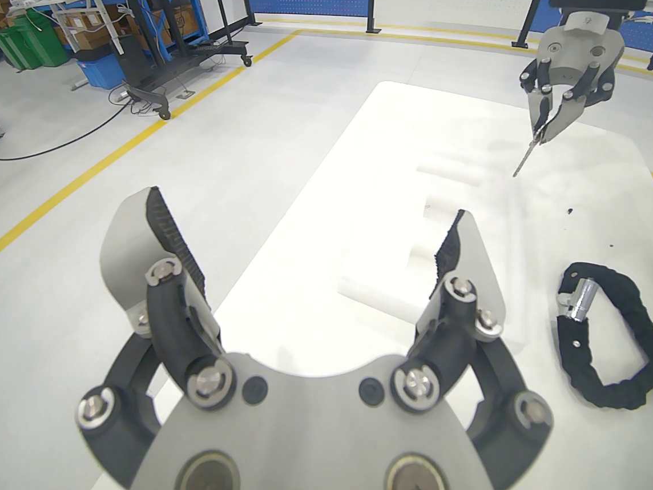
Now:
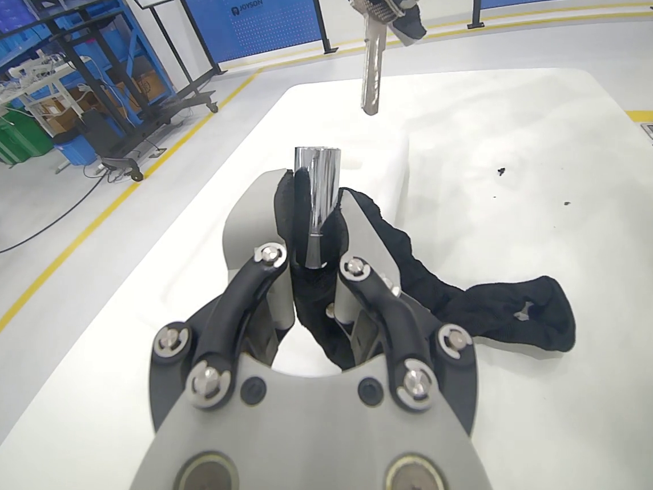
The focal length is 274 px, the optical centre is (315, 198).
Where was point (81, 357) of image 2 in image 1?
[249, 284]
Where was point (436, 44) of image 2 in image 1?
[478, 54]
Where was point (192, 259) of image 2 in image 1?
[330, 224]
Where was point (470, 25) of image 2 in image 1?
[514, 43]
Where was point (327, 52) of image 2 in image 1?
[369, 31]
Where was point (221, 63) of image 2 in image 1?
[257, 14]
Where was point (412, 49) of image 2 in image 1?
[454, 52]
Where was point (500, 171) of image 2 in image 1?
[569, 210]
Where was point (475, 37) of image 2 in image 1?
[517, 57]
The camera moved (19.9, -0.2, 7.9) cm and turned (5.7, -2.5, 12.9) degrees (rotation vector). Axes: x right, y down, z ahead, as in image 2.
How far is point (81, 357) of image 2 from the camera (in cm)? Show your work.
In image 1: (249, 284)
Lens distortion: too large to triangulate
Depth by eye ~ 25.9 cm
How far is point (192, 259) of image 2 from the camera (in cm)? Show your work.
In image 1: (330, 224)
Lens distortion: small
With the camera's turn undone = (330, 224) rotated by (-5.7, 2.5, -12.9) degrees = (351, 246)
Shift in x = 351 - 192 = 159 px
Pixels from centre = 351 - 315 = 36 px
Depth = (focal length * move right - pixels from centre * move ahead) / shift = (274 * 19.9 - 36 * 7.9) / 159 = (5452.6 - 284.4) / 159 = 5168.2 / 159 = 32.5 cm
